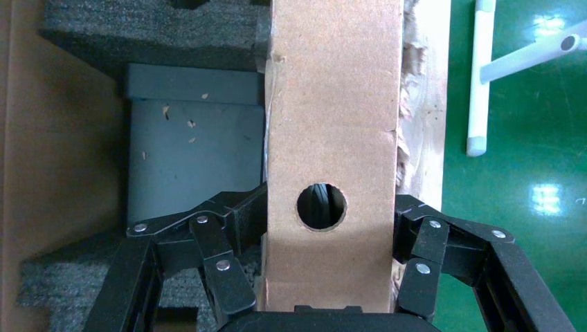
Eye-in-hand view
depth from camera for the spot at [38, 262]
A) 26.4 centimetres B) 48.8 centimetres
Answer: A
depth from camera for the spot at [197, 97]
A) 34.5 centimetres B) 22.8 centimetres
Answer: A
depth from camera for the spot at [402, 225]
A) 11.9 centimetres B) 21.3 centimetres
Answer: A
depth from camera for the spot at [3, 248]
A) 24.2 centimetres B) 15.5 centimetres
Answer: A
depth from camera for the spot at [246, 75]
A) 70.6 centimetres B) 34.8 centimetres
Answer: B
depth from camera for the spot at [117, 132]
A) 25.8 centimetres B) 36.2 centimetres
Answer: B
